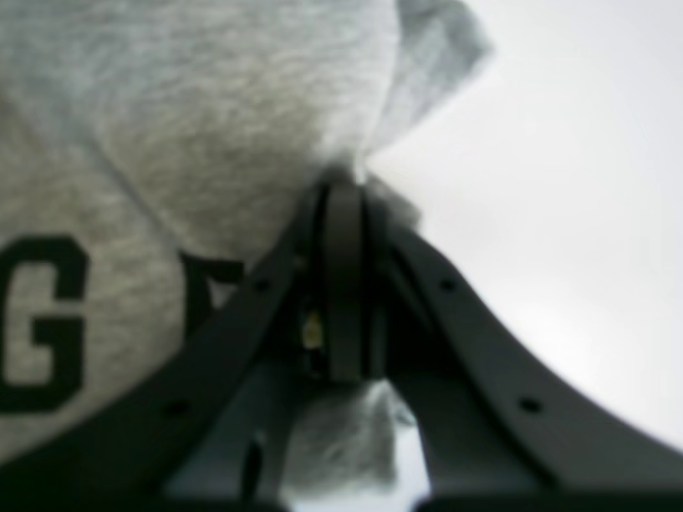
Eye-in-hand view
range to the point at x=645, y=272: 11 centimeters
range offset the point at x=594, y=150 behind the point at x=505, y=403: 5 centimeters
sensor-to-point at x=644, y=339 distance: 11 centimeters
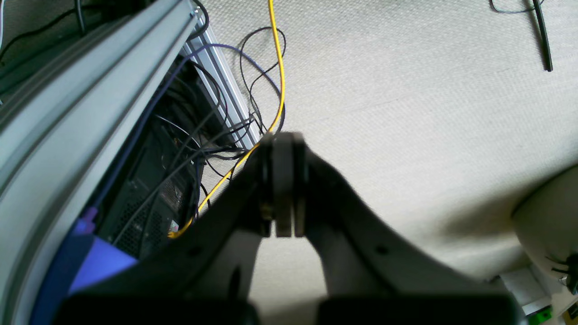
range to the point at x=415, y=25: 58 centimeters
range offset the point at x=361, y=131 behind the point at x=357, y=43: 16 centimeters
sensor-to-point at x=80, y=248 distance: 14 centimeters
